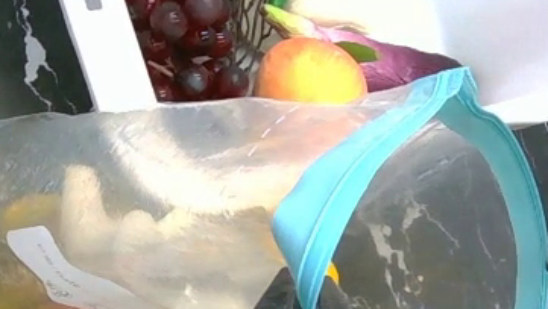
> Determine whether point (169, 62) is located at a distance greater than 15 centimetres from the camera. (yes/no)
Yes.
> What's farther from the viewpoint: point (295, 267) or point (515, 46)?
point (515, 46)
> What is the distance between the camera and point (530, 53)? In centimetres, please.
43.4
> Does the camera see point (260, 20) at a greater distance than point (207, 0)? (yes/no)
Yes.
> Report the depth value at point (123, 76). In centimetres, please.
25.6
